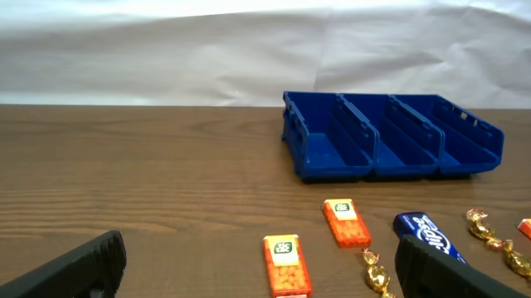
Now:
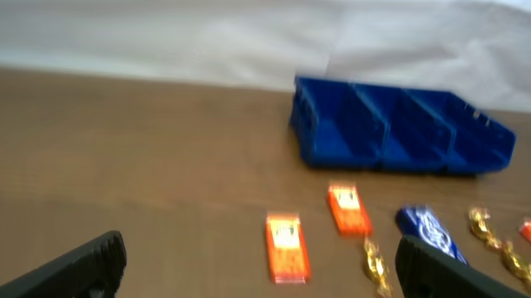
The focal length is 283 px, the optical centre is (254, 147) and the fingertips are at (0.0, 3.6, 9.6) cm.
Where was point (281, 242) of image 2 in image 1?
[280, 258]
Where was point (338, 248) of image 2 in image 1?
[338, 260]
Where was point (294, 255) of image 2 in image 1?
[293, 270]
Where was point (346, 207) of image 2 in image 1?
[343, 218]
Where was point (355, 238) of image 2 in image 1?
[354, 248]
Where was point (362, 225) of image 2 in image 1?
[361, 234]
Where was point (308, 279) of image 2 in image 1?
[310, 293]
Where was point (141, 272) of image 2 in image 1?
out of view
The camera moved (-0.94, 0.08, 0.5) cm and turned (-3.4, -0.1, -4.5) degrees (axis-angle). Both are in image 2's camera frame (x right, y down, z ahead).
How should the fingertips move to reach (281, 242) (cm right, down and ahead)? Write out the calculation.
Match in image 1: (280, 258)
Lens distortion: small
With the camera's turn undone = (280, 258) rotated by (3.4, 0.1, 4.5) degrees = (272, 241)
Shift in x = 272 - 281 = -9 px, too small to triangulate
Depth by eye ≈ 28.7 cm
Right of the camera = (x - centre x) * depth / focal length = (281 - 254) * 28.7 / 283 = 2.7 cm
Down from the camera = (y - centre y) * depth / focal length = (242 - 147) * 28.7 / 283 = 9.6 cm
Offset = (right, down, depth) - fingertips = (2.7, 9.6, 28.7) - (0.0, 3.6, 9.6) = (2.7, 6.0, 19.1) cm
Between the fingers? no
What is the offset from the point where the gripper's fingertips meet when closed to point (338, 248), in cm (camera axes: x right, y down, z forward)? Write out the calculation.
Match in image 1: (338, 260)
Lens distortion: small
With the camera's turn undone = (338, 260) rotated by (3.4, 0.1, 4.5) degrees = (328, 247)
Shift in x = 328 - 338 = -10 px
Pixels from centre = 328 - 254 = 74 px
Depth = (focal length * move right - pixels from centre * move ahead) / shift = (283 * (-0.94) - 74 * 0.5) / (-10) = (-266.02 - 37) / (-10) = -303.02 / (-10) = 30.3 cm
Right of the camera = (x - centre x) * depth / focal length = (338 - 254) * 30.3 / 283 = 9.0 cm
Down from the camera = (y - centre y) * depth / focal length = (248 - 147) * 30.3 / 283 = 10.8 cm
Offset = (right, down, depth) - fingertips = (9.0, 10.8, 30.3) - (0.0, 3.6, 9.6) = (9.0, 7.2, 20.7) cm
Between the fingers? no
